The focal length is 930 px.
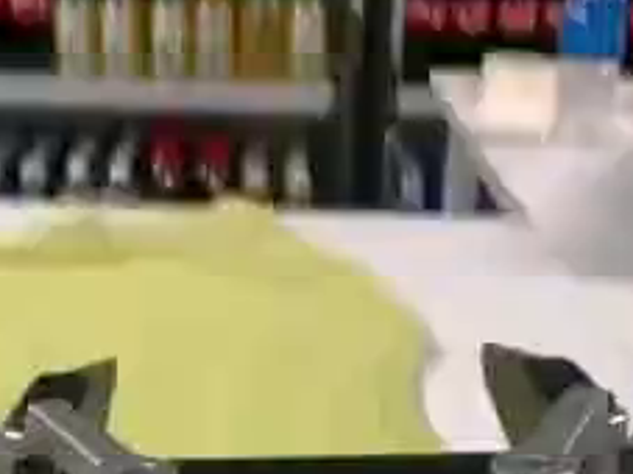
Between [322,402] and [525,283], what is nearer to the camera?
[322,402]

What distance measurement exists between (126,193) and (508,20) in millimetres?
658

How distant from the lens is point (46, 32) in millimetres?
1416

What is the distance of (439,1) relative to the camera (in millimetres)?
1395

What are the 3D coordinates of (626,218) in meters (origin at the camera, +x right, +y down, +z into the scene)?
(0.243, -0.015, 0.735)

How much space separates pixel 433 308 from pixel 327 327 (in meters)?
0.076

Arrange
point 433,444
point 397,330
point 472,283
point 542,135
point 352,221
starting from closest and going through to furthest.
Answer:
point 433,444 < point 397,330 < point 472,283 < point 352,221 < point 542,135

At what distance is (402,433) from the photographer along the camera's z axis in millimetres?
446

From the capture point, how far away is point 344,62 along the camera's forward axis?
1.347 m

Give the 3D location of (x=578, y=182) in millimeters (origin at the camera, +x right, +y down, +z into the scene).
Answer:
(227, -48, 811)

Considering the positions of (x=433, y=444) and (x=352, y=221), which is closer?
(x=433, y=444)

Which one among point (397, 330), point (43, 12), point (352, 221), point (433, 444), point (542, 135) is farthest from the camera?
point (43, 12)

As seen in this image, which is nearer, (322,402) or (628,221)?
(322,402)

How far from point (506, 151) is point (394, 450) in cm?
51.4

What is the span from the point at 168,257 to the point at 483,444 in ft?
0.846

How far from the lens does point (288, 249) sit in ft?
2.091

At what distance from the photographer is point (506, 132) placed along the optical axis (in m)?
0.956

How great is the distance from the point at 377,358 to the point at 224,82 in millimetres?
981

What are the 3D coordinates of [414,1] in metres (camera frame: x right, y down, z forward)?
(0.148, -0.360, 1.399)

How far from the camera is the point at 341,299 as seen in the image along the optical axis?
56.9cm

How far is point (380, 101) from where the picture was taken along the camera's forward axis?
1351 mm

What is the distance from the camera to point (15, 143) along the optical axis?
1515 mm

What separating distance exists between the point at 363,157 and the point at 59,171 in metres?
0.507
